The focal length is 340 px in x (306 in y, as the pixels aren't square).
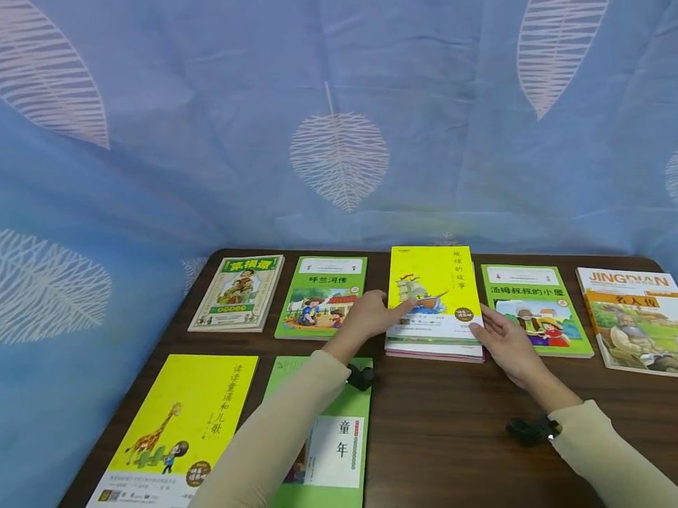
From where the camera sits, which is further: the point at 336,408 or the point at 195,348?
the point at 195,348

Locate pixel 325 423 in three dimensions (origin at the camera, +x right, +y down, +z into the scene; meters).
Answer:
(-0.019, 0.277, 0.499)

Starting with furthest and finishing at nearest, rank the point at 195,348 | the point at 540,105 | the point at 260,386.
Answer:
1. the point at 195,348
2. the point at 260,386
3. the point at 540,105

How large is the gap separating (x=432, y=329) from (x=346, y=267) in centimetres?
24.8

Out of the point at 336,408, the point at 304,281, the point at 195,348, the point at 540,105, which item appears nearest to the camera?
the point at 540,105

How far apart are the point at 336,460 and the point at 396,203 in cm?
47.9

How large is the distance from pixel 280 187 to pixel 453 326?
413mm

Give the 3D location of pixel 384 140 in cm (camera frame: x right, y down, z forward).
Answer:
(7.4, -20.4, 53.8)

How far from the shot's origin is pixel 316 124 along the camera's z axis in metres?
0.518

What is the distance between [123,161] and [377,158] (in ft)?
1.248

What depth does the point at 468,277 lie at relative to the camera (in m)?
0.635

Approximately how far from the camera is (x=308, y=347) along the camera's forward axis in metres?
0.606

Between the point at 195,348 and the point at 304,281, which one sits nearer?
the point at 195,348

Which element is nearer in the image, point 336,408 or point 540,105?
point 540,105

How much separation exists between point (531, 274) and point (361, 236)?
0.370 meters

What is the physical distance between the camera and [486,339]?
51.0cm

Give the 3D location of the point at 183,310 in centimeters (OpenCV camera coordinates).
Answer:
(-31.2, 12.7, 71.6)

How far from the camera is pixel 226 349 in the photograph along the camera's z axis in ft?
2.060

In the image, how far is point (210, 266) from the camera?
31.44 inches

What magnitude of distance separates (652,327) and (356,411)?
538mm

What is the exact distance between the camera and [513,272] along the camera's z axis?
0.670 metres

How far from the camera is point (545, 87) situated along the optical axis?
417 millimetres

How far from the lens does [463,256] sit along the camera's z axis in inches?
26.66
